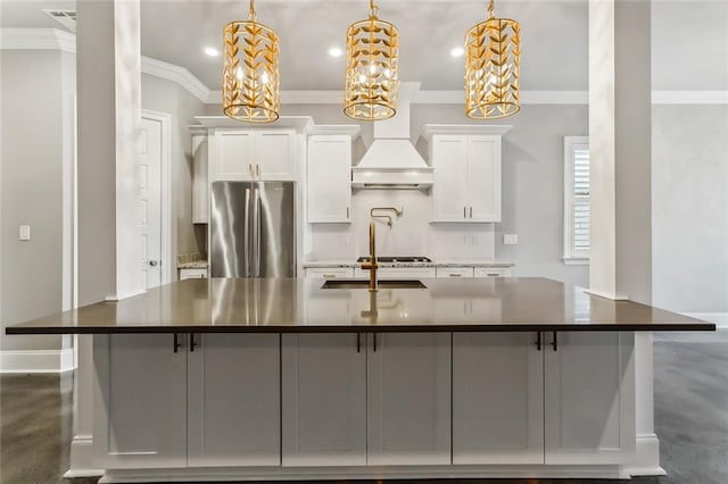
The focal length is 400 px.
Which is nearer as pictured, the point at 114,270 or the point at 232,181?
the point at 114,270

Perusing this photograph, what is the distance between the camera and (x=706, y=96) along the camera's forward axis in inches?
190

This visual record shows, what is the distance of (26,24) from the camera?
3.35 metres

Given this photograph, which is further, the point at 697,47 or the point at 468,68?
the point at 697,47

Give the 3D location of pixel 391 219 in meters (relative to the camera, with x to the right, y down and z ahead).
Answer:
(0.34, -0.27, 4.79)

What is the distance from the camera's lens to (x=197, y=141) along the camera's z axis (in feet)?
14.4

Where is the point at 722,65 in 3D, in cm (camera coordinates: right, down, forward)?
(368, -182, 408)

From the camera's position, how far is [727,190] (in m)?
4.93

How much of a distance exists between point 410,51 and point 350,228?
6.67 ft

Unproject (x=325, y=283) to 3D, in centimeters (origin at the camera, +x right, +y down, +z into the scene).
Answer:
(-25, 27, 259)

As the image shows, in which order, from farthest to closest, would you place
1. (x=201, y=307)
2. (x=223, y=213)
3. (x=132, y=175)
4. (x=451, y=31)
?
(x=223, y=213)
(x=451, y=31)
(x=132, y=175)
(x=201, y=307)

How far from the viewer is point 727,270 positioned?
492cm

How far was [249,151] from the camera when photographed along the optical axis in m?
4.12

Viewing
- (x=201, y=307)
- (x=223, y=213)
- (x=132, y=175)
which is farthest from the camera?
(x=223, y=213)

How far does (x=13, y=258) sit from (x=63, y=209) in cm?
61

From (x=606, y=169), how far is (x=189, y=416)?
2410 millimetres

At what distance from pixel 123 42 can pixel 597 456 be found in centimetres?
313

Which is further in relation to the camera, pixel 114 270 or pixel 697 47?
pixel 697 47

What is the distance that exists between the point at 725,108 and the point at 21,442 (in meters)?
7.48

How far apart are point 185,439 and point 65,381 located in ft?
7.17

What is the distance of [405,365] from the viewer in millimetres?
1897

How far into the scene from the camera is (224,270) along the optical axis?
393 centimetres

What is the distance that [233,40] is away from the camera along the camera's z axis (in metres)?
1.94
